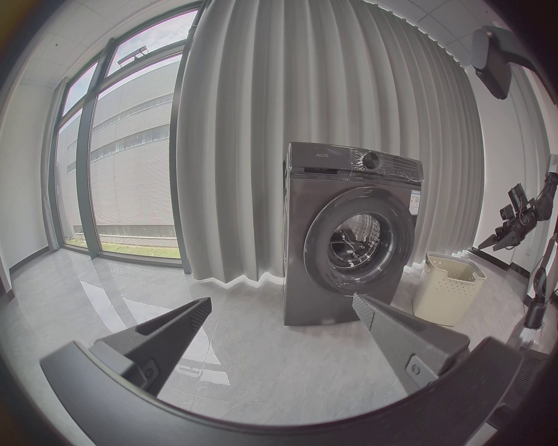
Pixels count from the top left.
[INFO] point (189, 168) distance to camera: 0.82 m.
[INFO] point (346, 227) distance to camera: 0.61 m.
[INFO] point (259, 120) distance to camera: 0.78 m.
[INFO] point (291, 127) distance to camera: 0.81 m.
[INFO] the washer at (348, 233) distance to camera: 0.62 m.
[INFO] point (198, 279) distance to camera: 1.00 m.
